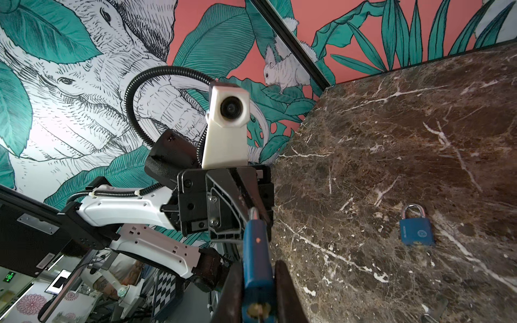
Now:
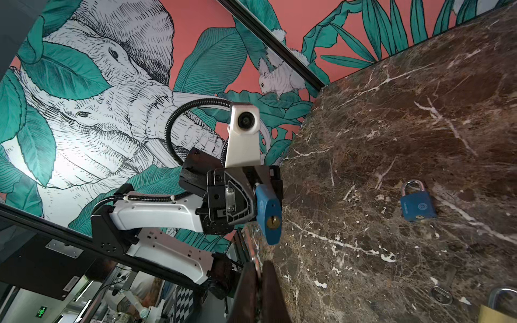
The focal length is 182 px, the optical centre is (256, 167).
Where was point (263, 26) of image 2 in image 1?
[275, 11]
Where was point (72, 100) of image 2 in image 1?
[54, 62]
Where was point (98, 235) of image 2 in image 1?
moved
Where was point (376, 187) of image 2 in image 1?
[375, 204]
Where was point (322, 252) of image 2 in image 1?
[313, 260]
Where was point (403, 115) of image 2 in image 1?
[410, 135]
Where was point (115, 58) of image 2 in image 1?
[108, 21]
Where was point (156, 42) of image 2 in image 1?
[156, 10]
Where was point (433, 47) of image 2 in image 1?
[449, 68]
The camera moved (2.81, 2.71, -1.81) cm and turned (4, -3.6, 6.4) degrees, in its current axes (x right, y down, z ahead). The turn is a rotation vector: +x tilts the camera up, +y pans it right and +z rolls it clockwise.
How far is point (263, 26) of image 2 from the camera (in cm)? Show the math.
Same point in image 1: (275, 11)
Lens distortion: small, but non-square pixels can throw off triangulation
Depth by eye ≈ 74.4 cm
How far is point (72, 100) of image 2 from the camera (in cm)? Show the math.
Same point in image 1: (54, 62)
Lens distortion: small, but non-square pixels can throw off triangulation
Depth by eye ≈ 61.9 cm
